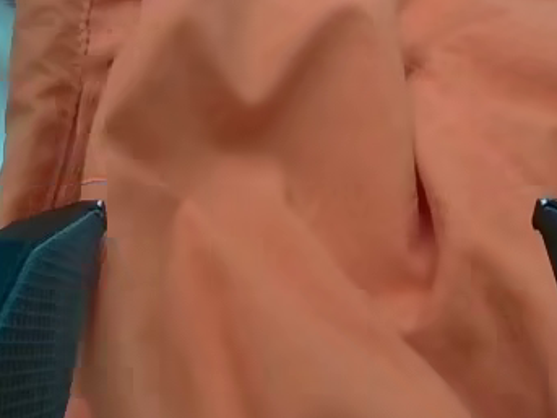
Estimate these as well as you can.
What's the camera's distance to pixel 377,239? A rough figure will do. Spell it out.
Fourteen centimetres.
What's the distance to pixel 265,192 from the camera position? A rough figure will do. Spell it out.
Thirteen centimetres.
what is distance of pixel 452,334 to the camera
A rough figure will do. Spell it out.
Thirteen centimetres.
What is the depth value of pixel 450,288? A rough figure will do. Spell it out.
Thirteen centimetres.
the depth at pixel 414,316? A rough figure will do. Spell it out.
Thirteen centimetres.
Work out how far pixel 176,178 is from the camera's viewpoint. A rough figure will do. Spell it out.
Twelve centimetres.
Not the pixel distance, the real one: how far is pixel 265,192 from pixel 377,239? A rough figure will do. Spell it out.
Three centimetres.
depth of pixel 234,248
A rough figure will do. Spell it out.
Twelve centimetres.
